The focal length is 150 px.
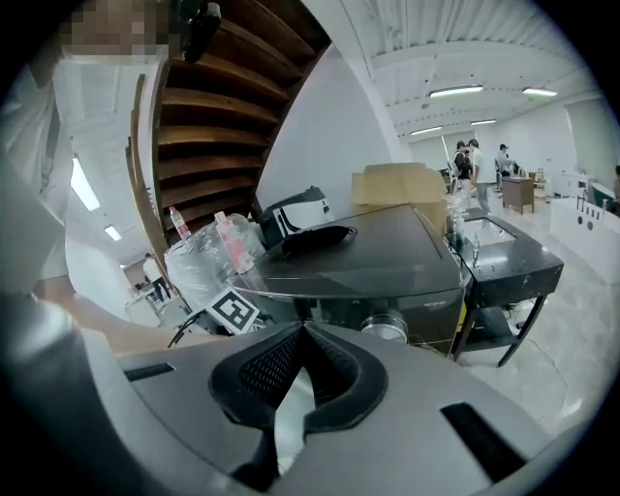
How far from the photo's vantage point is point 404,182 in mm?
728

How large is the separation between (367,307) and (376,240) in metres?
0.18

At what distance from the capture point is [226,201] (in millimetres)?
1642

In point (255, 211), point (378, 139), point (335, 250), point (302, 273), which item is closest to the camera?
point (302, 273)

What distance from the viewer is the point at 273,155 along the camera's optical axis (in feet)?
5.02

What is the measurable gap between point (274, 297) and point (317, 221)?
1058 millimetres

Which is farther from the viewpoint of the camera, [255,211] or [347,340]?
[255,211]

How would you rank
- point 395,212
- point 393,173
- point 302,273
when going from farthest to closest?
point 393,173
point 395,212
point 302,273

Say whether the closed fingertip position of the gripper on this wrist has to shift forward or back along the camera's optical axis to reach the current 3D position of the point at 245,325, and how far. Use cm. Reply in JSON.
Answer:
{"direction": "forward", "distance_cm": 7.2}

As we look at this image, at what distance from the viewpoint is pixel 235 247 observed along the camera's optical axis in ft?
1.49

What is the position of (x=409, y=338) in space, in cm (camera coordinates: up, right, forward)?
(-12.6, 14.2, 16.2)

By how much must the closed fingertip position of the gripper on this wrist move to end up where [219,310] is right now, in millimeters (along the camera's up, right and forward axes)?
(-29, -111, 63)

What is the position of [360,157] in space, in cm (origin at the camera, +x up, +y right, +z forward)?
(88.2, 50.8, 123.2)

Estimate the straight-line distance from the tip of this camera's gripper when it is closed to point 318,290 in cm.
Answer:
12.3

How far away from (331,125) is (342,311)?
1619 millimetres

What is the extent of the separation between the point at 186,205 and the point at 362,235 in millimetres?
1667

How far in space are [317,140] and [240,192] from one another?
45.74 inches

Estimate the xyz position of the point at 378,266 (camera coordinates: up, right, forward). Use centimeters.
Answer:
(-2.9, 11.2, 22.0)

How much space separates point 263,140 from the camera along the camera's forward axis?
1.37 m

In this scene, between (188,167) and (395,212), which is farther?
(188,167)

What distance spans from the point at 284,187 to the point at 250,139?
0.67 meters

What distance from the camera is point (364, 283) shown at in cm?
19.6

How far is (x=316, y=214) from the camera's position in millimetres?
1250

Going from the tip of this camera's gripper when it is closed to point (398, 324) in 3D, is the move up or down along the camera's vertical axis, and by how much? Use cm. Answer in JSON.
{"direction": "down", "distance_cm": 4.1}

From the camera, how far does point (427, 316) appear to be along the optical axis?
5.53 inches

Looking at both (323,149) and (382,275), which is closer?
(382,275)

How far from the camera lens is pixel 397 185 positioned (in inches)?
29.21
